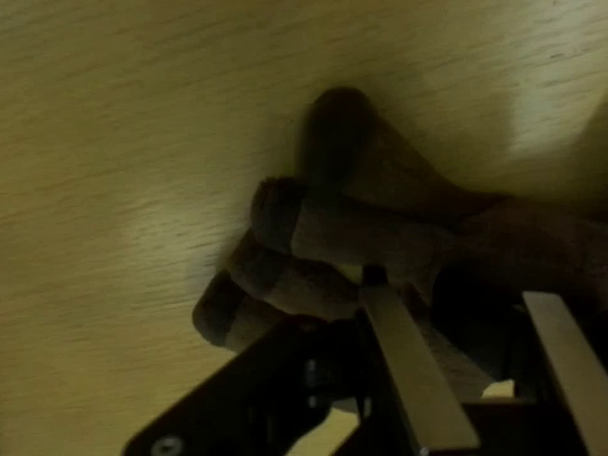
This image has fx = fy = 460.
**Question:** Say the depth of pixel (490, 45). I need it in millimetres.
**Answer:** 143 mm.

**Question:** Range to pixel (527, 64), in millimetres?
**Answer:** Roughly 145 mm from the viewpoint.

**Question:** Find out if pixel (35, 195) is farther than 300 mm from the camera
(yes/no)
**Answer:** No

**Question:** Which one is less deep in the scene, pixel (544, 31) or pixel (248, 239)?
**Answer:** Going with pixel (544, 31).

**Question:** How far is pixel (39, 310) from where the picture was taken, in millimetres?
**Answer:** 231 mm, roughly.

